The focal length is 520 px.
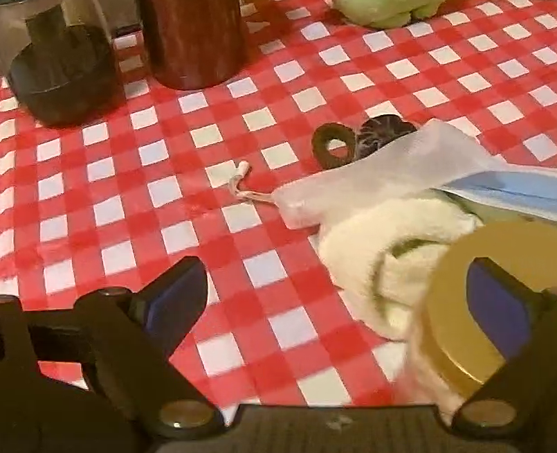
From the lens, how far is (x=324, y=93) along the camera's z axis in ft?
1.646

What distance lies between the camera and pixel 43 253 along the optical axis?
418 mm

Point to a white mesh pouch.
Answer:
[380,166]

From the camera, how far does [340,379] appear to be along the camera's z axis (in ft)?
1.087

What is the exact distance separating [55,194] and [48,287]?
0.338 ft

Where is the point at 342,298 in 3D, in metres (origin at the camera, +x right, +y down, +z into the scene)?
(0.045, 0.052, 0.371)

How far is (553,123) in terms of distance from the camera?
435 millimetres

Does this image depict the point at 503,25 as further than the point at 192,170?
Yes

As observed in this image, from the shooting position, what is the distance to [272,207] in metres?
0.428

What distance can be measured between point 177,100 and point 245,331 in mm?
274

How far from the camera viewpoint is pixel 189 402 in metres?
0.069

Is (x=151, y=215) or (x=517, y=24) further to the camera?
(x=517, y=24)

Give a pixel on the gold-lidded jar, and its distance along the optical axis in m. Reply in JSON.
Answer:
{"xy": [549, 257], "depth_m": 0.216}

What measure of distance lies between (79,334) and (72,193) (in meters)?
0.399

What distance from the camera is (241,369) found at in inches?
13.53

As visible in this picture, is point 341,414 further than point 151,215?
No

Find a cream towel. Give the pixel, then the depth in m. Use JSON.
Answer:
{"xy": [373, 256], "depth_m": 0.307}

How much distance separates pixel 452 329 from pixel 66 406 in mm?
172

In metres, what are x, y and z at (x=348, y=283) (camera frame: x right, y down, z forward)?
(0.044, 0.037, 0.330)

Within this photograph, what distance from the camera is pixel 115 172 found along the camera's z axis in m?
0.470

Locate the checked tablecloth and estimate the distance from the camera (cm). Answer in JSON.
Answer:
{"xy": [227, 90], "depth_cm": 52.8}
